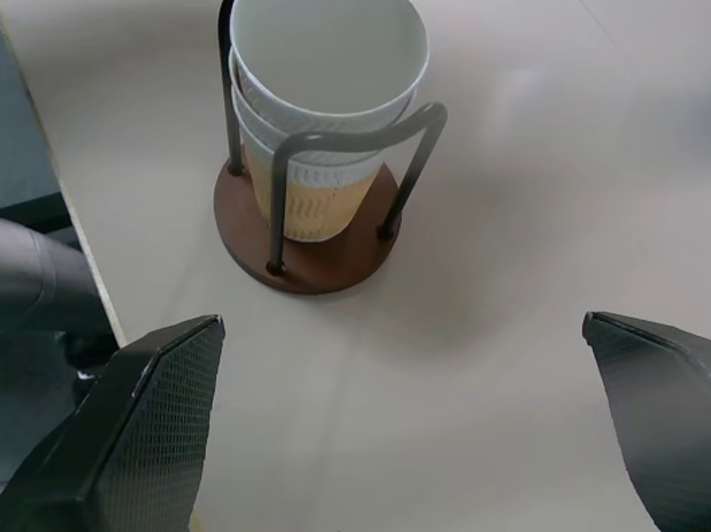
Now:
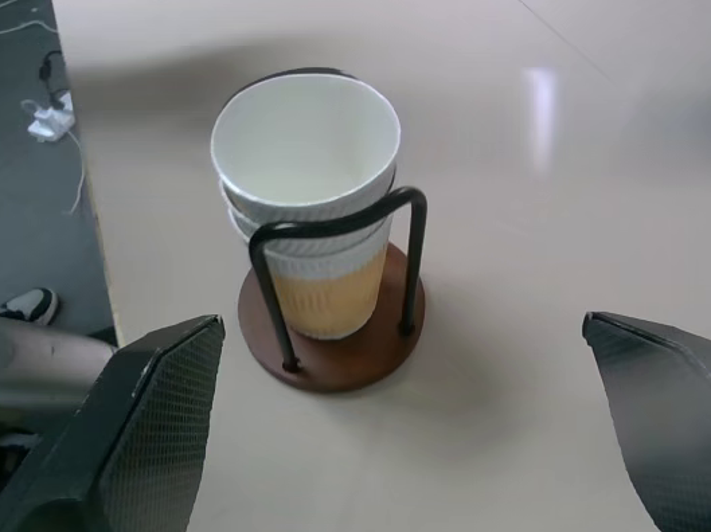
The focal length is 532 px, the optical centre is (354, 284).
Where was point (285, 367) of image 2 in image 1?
[268, 269]
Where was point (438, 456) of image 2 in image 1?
[410, 354]
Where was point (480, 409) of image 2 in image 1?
[447, 313]
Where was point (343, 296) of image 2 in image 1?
[340, 204]
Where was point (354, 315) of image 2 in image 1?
[342, 220]
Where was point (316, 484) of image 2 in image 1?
[299, 379]
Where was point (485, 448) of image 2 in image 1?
[451, 347]
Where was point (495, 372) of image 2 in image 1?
[461, 280]
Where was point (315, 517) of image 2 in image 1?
[299, 409]
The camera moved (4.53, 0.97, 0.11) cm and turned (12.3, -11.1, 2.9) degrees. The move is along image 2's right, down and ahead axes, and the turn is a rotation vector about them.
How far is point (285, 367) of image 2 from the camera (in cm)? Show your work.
In image 1: (268, 269)
Lens distortion: small
With the camera's turn undone = (268, 269) rotated by (-12.3, 11.1, -2.9) degrees = (374, 386)
Disparity in x = 374 − 285 = 89 px
Pixels from centre = 374 − 354 = 20 px
Depth = (focal length × move right − pixels from centre × move ahead) ÷ disparity = (532 × 4.53 − 20 × 0.11) ÷ 89 = (2409.96 − 2.2) ÷ 89 = 2407.76 ÷ 89 = 27.1 cm
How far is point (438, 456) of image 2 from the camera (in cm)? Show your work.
In image 1: (410, 354)
Lens distortion: small
With the camera's turn undone = (410, 354) rotated by (-12.3, 11.1, -2.9) degrees = (531, 475)
Disparity in x = 531 − 438 = 93 px
Pixels from centre = 531 − 354 = 177 px
Depth = (focal length × move right − pixels from centre × move ahead) ÷ disparity = (532 × 4.53 − 177 × 0.11) ÷ 93 = (2409.96 − 19.47) ÷ 93 = 2390.49 ÷ 93 = 25.7 cm
